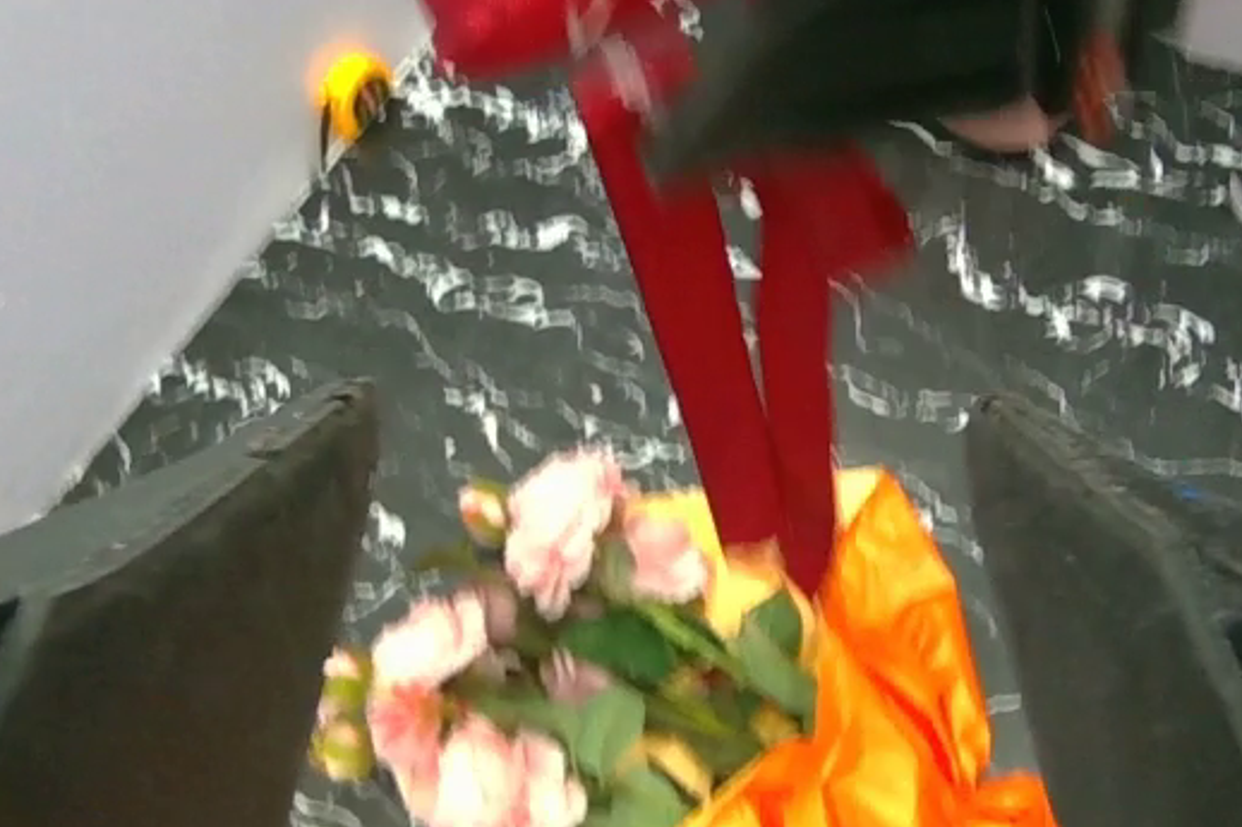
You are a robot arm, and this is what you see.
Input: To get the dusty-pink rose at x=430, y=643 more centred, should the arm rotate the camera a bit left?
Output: yes
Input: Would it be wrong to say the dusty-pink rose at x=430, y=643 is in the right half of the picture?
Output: yes
